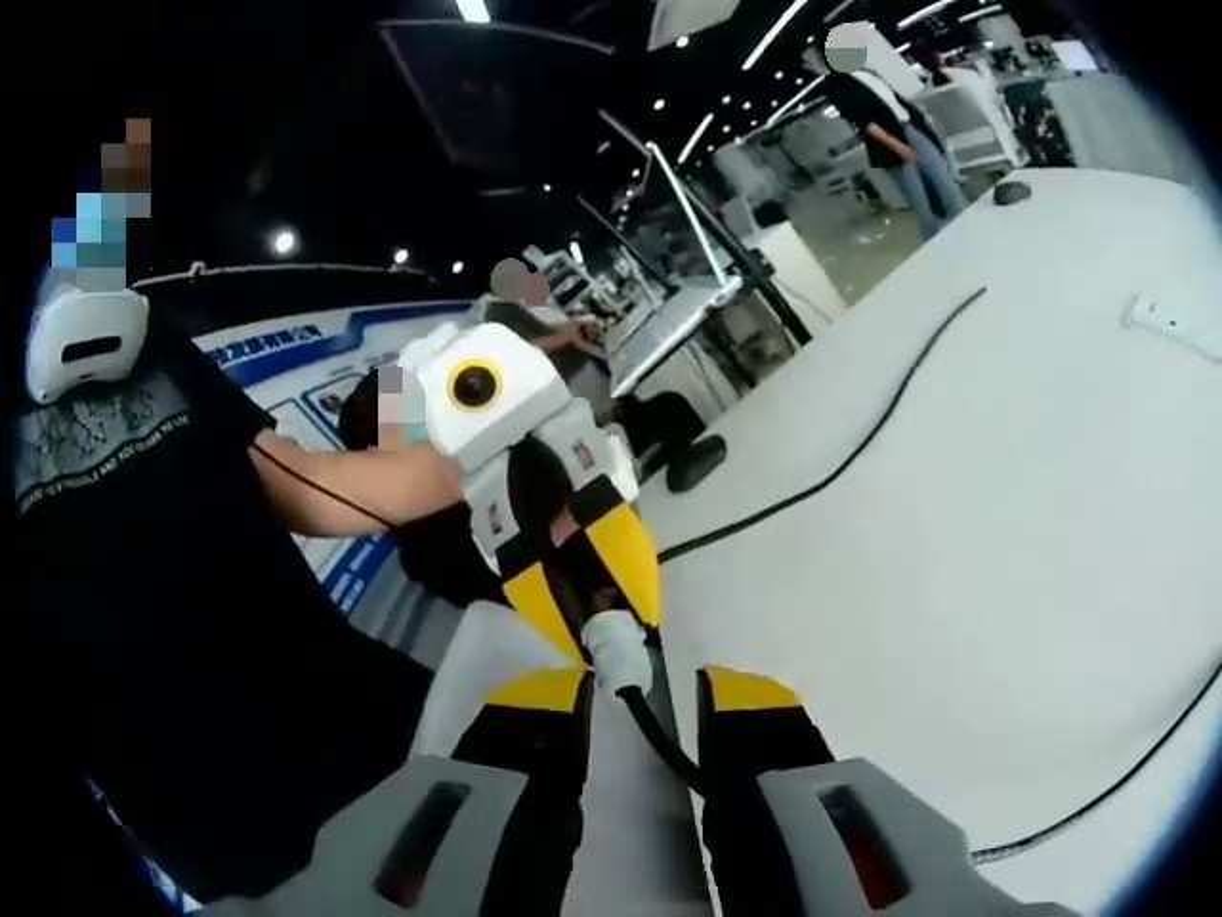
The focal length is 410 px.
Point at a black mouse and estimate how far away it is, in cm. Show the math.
Pixel: (701, 457)
Opposite edges: (668, 486), (723, 438)
Apparent size = √((723 - 668)² + (486 - 438)²) = 73 px
Physical size ≈ 9.7 cm
Distance = focal length · physical size / apparent size = 410 · 9.7 / 73 = 54.5 cm
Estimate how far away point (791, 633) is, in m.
0.269
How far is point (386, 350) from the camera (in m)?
2.363
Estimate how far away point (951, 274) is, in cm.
39.4
